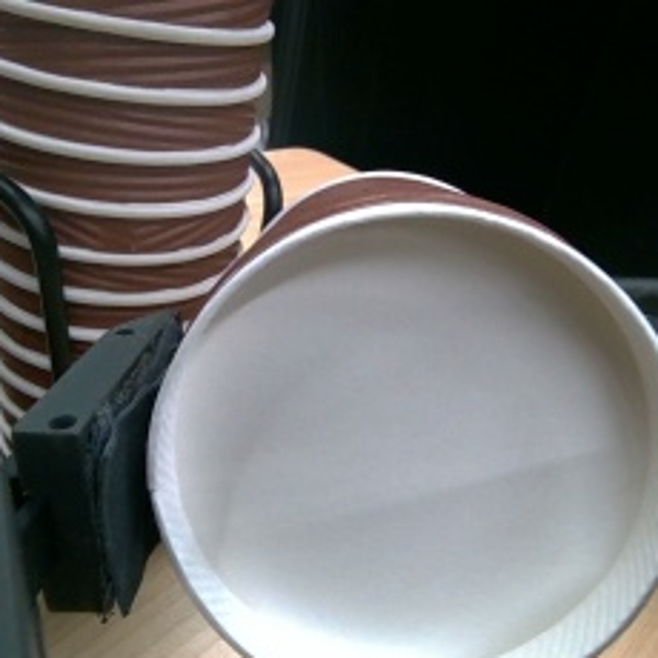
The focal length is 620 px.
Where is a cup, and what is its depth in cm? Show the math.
Position in the image: (419, 430)
Edge pixels: (206, 304), (634, 615)
Size in pixels = sqrt((634 - 206)**2 + (615 - 304)**2) = 529 px
True size ~ 6.8 cm
Depth = focal length * true size / size in pixels = 620 * 6.8 / 529 = 8.0 cm
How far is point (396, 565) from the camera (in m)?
0.086
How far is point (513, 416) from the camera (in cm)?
8.4
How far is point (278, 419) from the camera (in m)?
0.084
